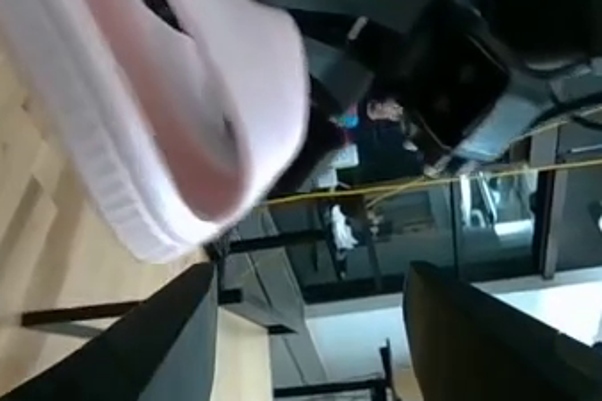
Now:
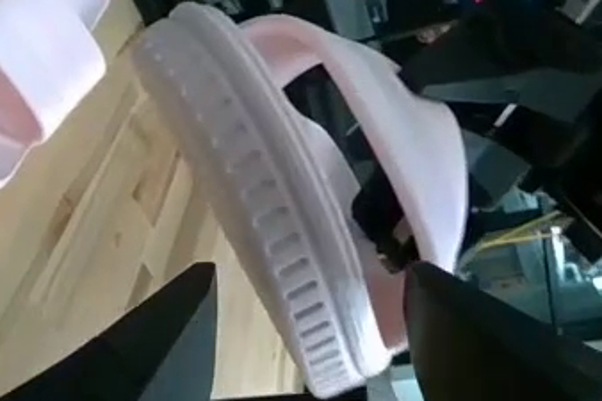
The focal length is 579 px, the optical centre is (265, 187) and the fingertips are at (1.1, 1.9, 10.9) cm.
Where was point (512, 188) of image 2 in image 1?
[360, 98]
